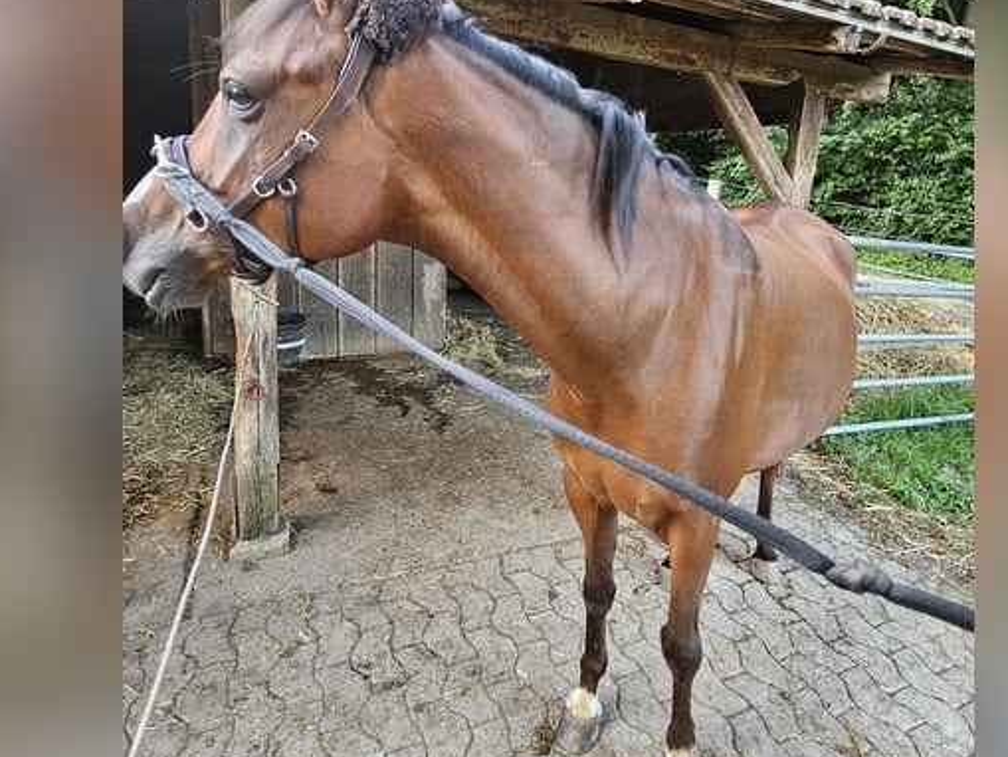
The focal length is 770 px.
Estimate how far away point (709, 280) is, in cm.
149.1
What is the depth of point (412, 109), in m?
1.21
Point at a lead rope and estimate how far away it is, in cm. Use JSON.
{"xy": [567, 431], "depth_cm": 112.5}
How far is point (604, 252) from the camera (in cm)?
134.3
